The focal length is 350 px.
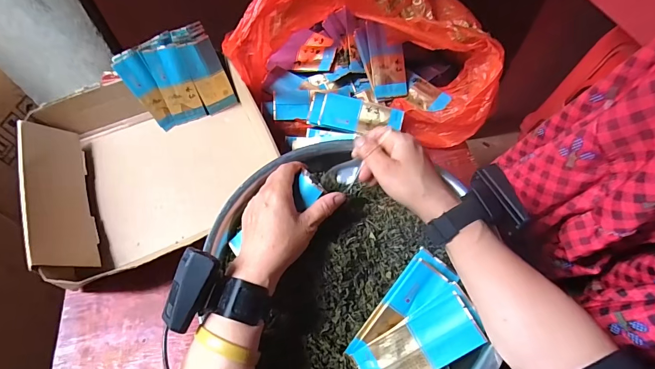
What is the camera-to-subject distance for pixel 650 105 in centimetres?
30.2

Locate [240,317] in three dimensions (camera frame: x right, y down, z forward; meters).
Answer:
(-0.079, 0.120, 0.319)

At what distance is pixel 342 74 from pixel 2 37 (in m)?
0.690

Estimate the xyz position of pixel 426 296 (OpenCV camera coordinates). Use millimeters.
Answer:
(108, 123, 386)

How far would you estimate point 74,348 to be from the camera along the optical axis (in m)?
0.446

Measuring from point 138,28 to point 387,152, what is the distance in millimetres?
638

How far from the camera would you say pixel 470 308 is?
362 mm

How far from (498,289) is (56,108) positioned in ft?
2.201

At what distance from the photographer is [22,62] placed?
2.478ft

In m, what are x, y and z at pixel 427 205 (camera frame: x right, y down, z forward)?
(0.102, 0.022, 0.361)

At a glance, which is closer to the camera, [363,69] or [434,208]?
[434,208]

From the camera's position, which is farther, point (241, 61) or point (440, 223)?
point (241, 61)

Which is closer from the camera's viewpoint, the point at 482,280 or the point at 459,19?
the point at 482,280

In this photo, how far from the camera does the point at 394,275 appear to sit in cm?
41.3

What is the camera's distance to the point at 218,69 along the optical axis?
595 mm

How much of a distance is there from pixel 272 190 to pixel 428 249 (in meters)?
0.192

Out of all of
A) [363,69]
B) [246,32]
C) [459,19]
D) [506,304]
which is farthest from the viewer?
[363,69]

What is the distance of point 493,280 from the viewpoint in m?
0.332

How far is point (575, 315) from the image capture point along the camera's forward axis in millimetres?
312

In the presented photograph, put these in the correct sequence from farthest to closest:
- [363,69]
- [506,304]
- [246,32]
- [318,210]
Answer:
[363,69] > [246,32] > [318,210] > [506,304]

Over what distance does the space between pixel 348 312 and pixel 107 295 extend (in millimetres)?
332

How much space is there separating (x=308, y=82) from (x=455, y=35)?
24.1 centimetres

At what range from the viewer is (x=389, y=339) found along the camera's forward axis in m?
0.372
